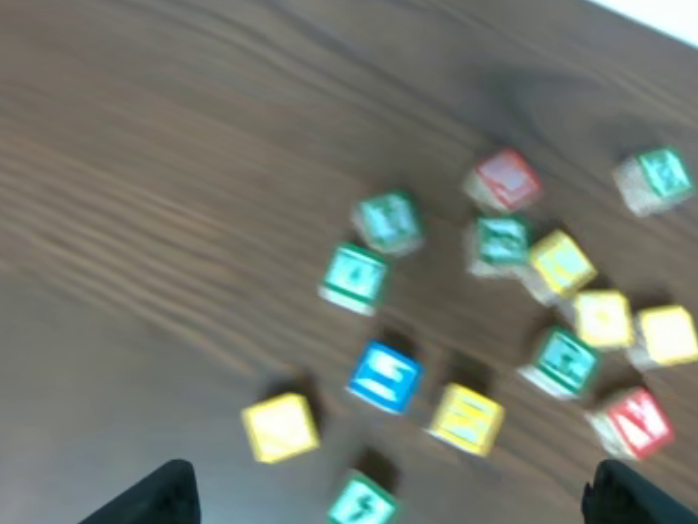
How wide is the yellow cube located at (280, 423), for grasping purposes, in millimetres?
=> Roughly 34 millimetres
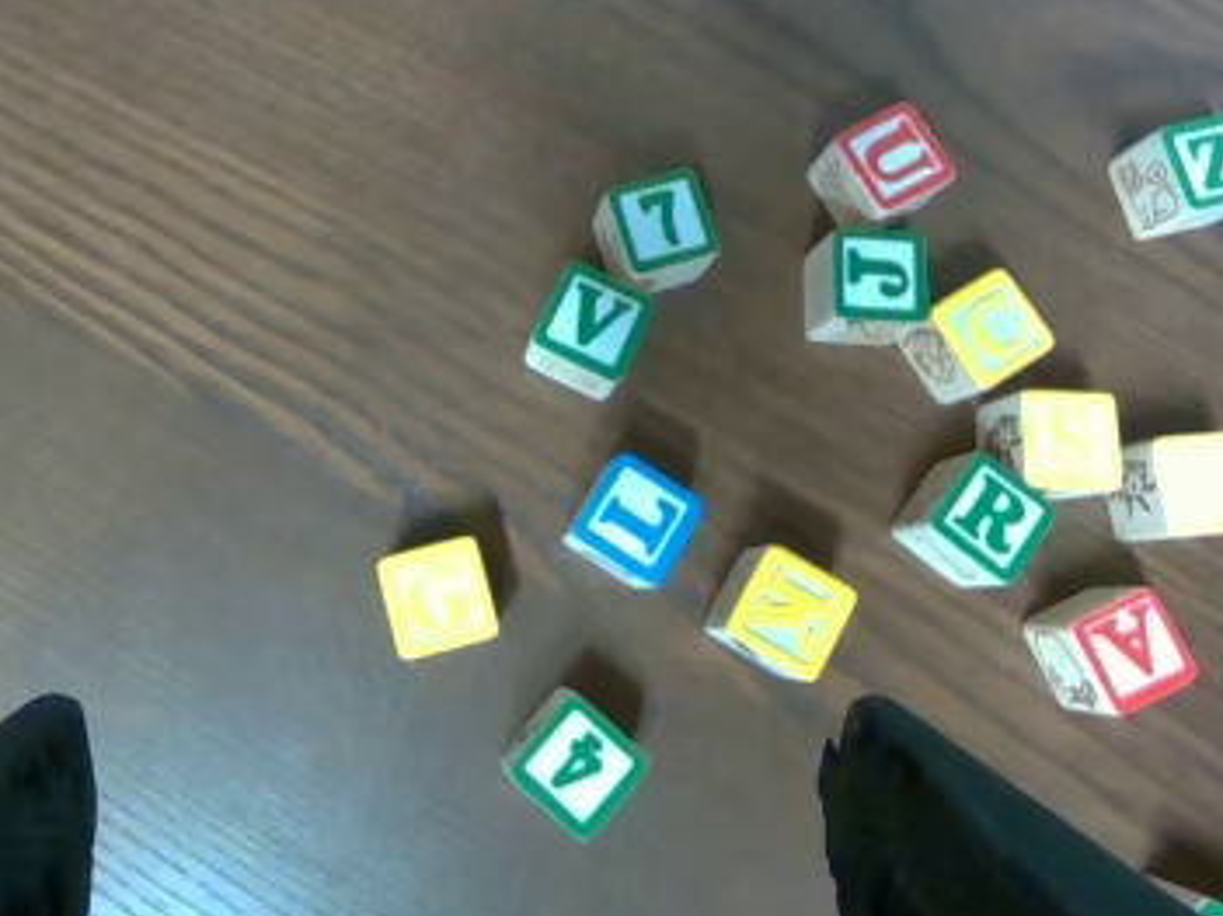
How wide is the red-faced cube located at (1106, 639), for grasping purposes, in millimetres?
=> Roughly 39 millimetres
